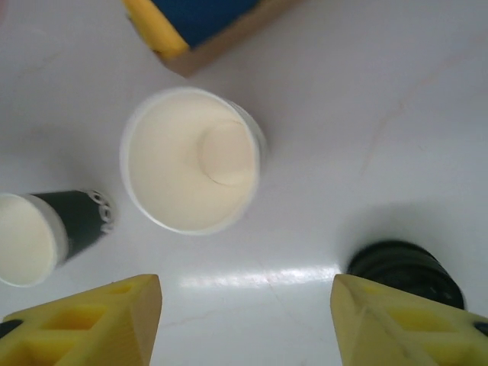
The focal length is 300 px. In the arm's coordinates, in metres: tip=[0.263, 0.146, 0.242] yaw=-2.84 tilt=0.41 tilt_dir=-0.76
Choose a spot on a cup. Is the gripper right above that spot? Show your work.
Cup: at (46, 228)
Spot straight below the gripper: (290, 191)
Offset right in the picture ≈ -0.215 m
Offset up in the picture ≈ -0.028 m
Picture right, in the arm's axes = (cos(yaw), sin(yaw)) = (cos(-2.84), sin(-2.84)) = (-0.955, -0.297)
Picture up, in the arm's axes = (-sin(yaw), cos(yaw)) = (0.297, -0.955)
Move = offset right × picture right + offset up × picture up = -0.215 × (-0.955, -0.297) + (-0.028) × (0.297, -0.955) = (0.197, 0.091) m
Target = tip + move = (0.263, 0.146) + (0.197, 0.091) = (0.460, 0.237) m
Distance to move = √(0.197² + 0.091²) = 0.217 m
Lined up (within 0.02 m)? 0.217 ≥ 0.02, so no
